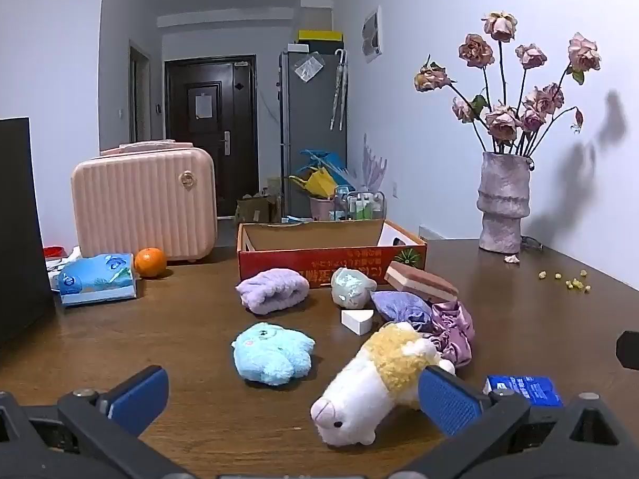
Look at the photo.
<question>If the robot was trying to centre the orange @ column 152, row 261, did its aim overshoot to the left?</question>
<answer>No</answer>
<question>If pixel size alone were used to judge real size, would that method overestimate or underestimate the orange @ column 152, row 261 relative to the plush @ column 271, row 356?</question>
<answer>Underestimate</answer>
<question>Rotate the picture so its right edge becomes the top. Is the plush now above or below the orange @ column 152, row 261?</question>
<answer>Above</answer>
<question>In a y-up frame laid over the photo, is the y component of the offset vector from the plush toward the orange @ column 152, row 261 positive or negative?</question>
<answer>Positive</answer>
